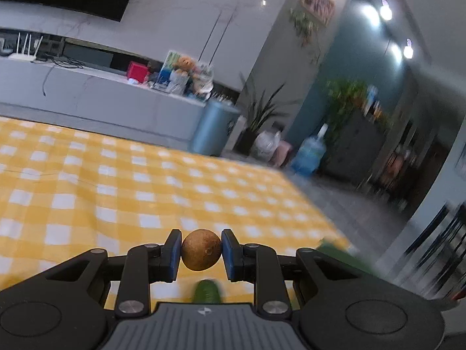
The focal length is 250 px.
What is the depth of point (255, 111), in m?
2.11
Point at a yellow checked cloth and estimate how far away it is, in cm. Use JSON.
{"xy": [30, 195], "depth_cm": 26.7}
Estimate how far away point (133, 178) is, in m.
0.41
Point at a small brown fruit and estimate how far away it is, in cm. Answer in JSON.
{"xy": [202, 244], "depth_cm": 12.6}
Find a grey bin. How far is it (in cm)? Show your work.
Position in the image: (220, 117)
Edge pixels: (198, 123), (228, 136)
Size in pixels = √((228 − 198)² + (136 − 123)²) = 33 px
True size ≈ 23.0 cm
Depth = focal length × true size ÷ size in pixels = 250 × 23.0 ÷ 33 = 174.2 cm
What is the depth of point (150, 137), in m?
1.69
